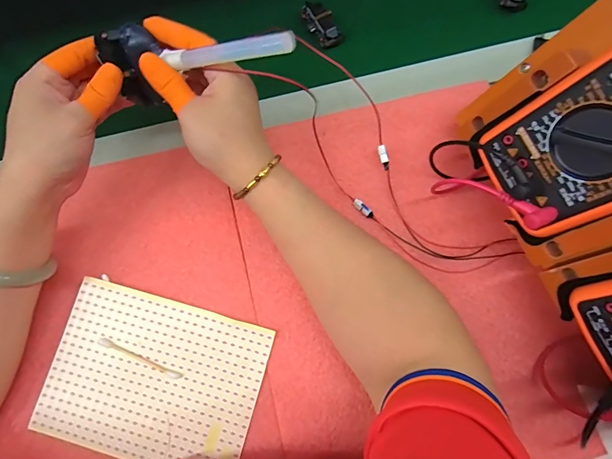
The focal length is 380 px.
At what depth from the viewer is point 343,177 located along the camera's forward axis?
0.35m

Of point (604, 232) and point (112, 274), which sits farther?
point (112, 274)

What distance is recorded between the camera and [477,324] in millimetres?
327

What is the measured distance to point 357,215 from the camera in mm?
344

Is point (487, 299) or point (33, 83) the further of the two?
point (487, 299)

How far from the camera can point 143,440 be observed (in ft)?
1.00

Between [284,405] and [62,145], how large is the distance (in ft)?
0.84

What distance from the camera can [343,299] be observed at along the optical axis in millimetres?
265

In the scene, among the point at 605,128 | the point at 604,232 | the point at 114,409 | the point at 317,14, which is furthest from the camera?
the point at 317,14

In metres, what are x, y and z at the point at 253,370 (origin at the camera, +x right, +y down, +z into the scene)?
(-0.044, 0.116, 0.317)

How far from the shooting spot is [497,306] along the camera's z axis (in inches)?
12.99

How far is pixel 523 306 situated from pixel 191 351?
28.3 cm

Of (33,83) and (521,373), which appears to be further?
(521,373)

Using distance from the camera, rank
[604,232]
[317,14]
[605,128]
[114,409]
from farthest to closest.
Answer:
1. [317,14]
2. [114,409]
3. [604,232]
4. [605,128]

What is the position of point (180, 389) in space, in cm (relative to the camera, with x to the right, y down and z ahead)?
(-10.3, 13.1, 31.2)

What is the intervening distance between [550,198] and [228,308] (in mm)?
258

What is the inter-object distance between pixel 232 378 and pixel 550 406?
254 mm

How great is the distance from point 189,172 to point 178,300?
0.12 meters

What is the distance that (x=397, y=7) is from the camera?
1.383 ft

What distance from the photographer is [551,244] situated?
0.28m

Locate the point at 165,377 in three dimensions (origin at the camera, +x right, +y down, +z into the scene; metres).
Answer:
(-0.115, 0.121, 0.313)

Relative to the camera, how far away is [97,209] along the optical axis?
339mm
